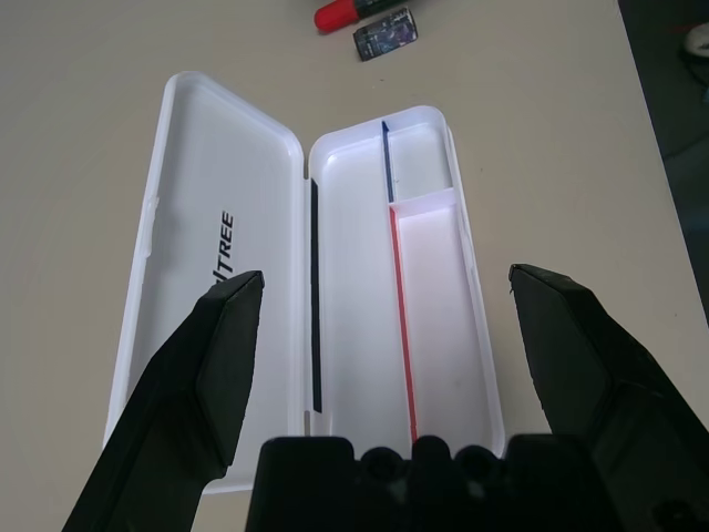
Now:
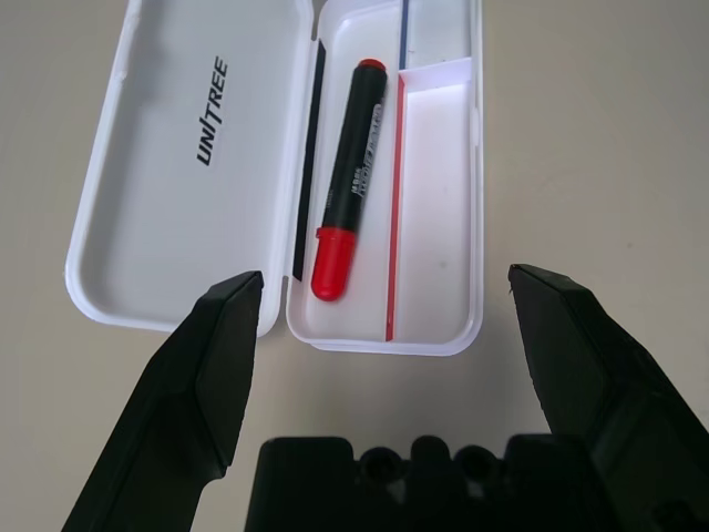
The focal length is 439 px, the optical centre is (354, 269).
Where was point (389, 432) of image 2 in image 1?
out of view
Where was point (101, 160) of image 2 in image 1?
[129, 334]
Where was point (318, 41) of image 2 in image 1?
[310, 179]
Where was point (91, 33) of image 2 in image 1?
[93, 182]
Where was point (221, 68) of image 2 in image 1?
[227, 220]
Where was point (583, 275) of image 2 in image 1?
hidden
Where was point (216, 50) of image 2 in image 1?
[222, 204]
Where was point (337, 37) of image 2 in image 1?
[325, 171]
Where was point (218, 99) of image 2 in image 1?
[228, 249]
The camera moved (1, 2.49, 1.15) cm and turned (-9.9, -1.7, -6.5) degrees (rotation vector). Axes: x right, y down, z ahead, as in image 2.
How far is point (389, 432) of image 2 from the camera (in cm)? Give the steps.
Same point in image 1: out of view, so can't triangulate
Estimated depth ~ 18.9 cm
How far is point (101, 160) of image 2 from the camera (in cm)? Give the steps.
Same point in image 1: (129, 334)
Lens distortion: small
With the camera's turn undone = (129, 334) rotated by (9.9, 1.7, 6.5) degrees = (145, 233)
Shift in y = 233 - 160 = 73 px
Pixels from centre = 233 - 269 = -36 px
Depth = (focal length * move down - pixels from centre * move ahead) / shift = (439 * 2.49 - (-36) * 1.15) / 73 = (1093.11 - (-41.4)) / 73 = 1134.51 / 73 = 15.5 cm
